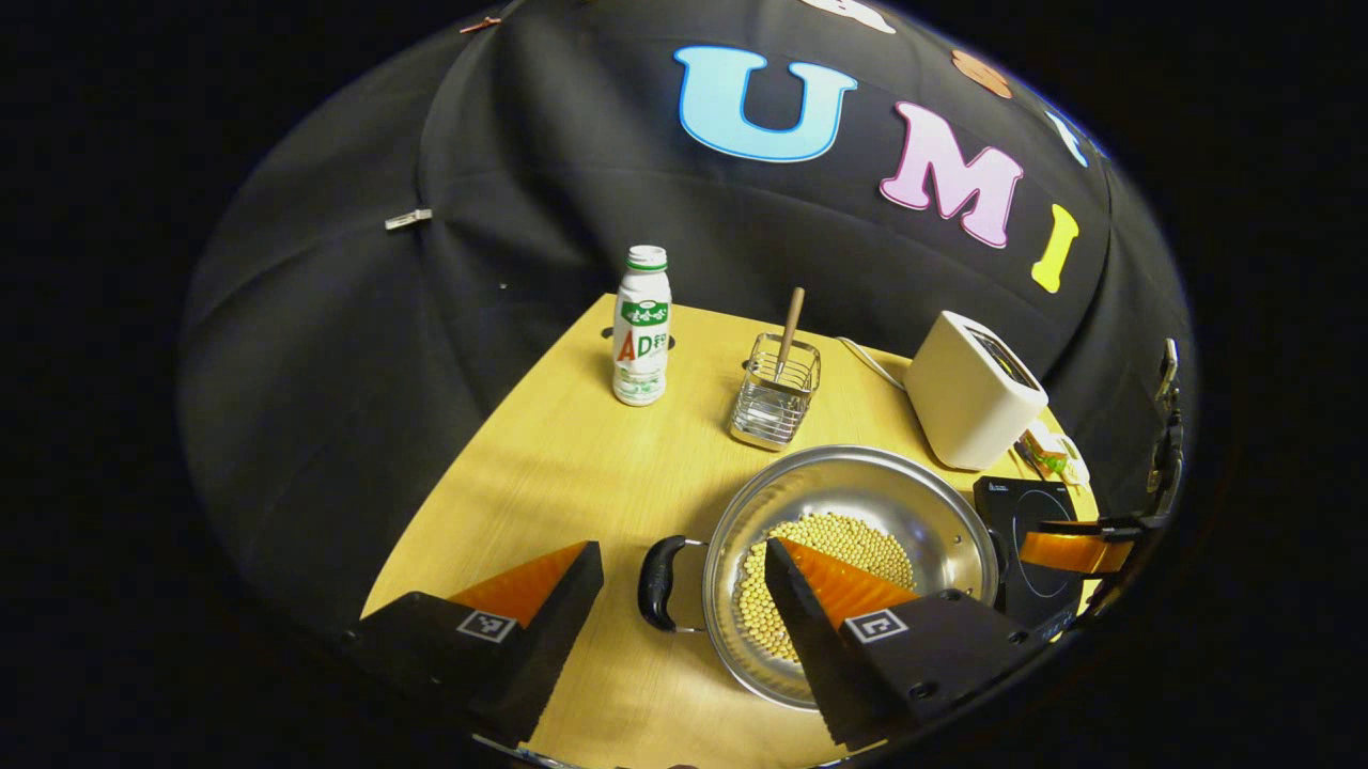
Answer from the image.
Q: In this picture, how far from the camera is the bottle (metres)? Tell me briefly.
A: Close to 0.317 m.
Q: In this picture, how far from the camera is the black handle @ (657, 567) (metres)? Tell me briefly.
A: Close to 0.190 m.
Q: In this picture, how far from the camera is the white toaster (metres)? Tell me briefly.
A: Close to 0.321 m.
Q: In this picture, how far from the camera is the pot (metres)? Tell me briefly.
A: Close to 0.297 m.
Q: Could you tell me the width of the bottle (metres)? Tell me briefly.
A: Around 0.056 m, I'd say.
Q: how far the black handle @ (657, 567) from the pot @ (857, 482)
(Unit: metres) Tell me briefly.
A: Straight line: 0.212 m.
